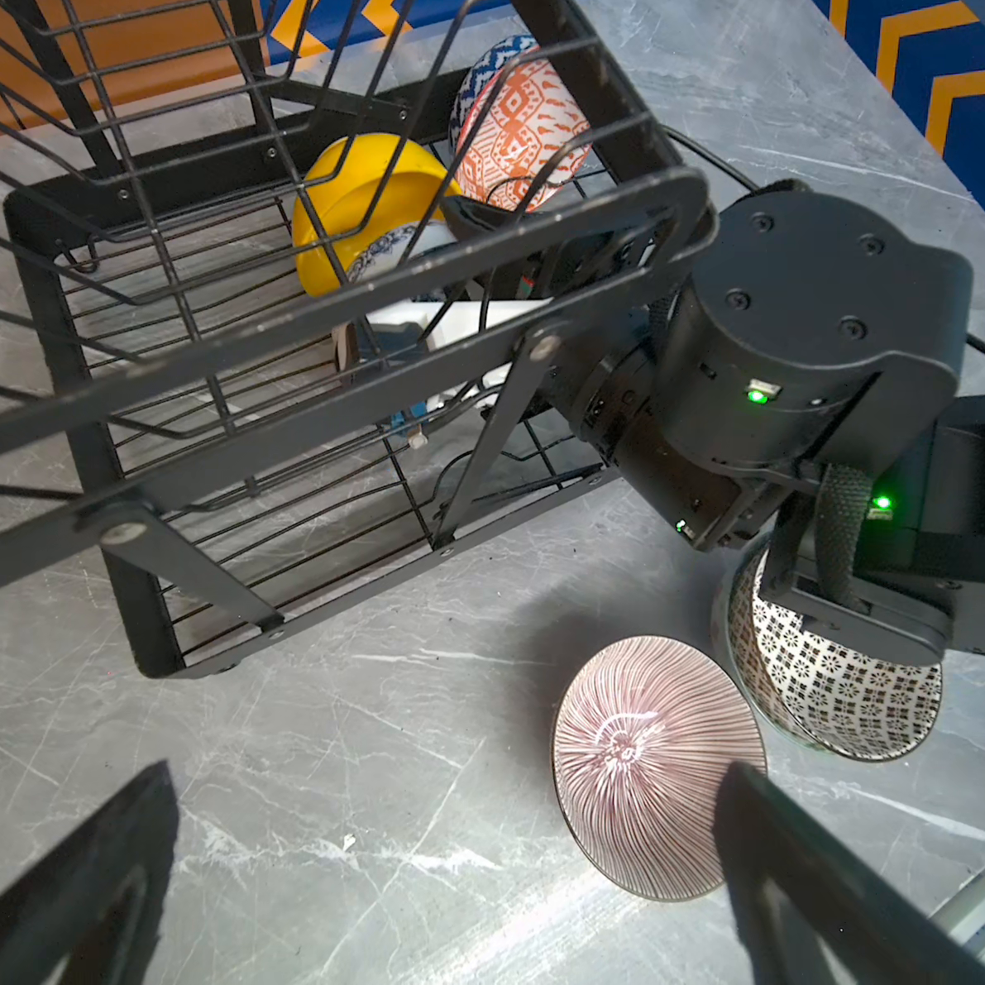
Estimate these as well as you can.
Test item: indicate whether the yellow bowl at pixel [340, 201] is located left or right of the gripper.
It's left for the yellow bowl at pixel [340, 201].
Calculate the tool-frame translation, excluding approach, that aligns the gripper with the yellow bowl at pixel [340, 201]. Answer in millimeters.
It's 56 mm to the left and 78 mm up.
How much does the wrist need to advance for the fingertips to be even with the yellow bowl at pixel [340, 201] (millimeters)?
Approx. 269 mm.
